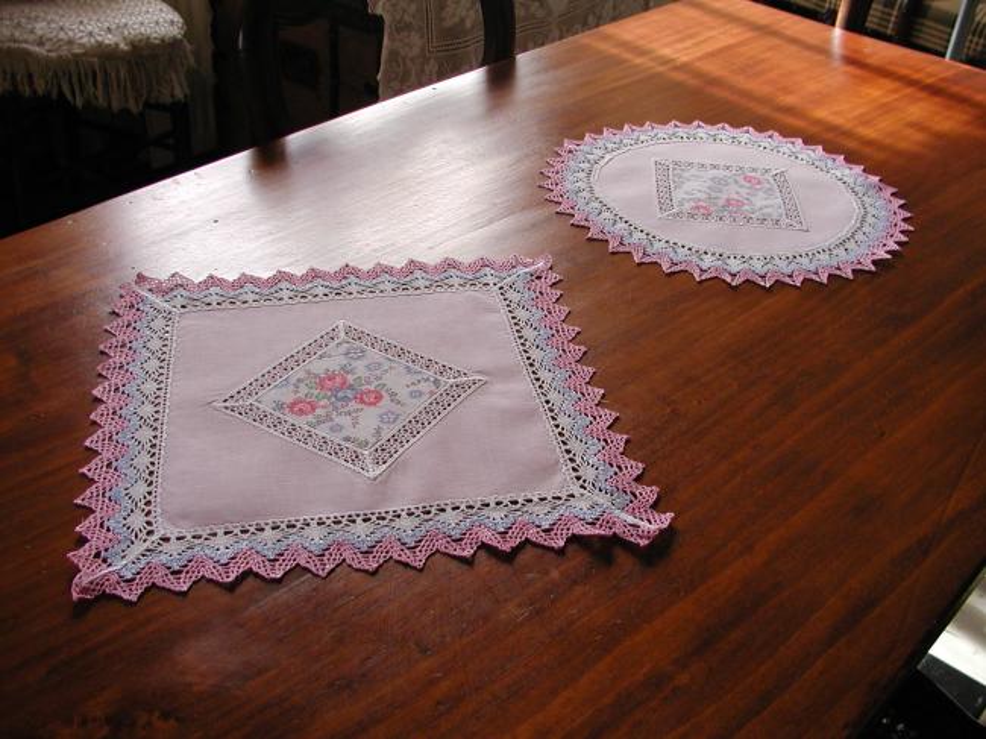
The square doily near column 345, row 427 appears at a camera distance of 101 centimetres.
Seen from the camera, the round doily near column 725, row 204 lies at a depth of 129 centimetres.
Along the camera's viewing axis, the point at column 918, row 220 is 129 centimetres out.
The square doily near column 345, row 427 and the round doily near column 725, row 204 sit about 43 centimetres from each other.
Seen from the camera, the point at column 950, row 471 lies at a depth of 103 centimetres.
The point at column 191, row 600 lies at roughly 90 centimetres from the camera.
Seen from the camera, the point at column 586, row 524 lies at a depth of 96 centimetres.
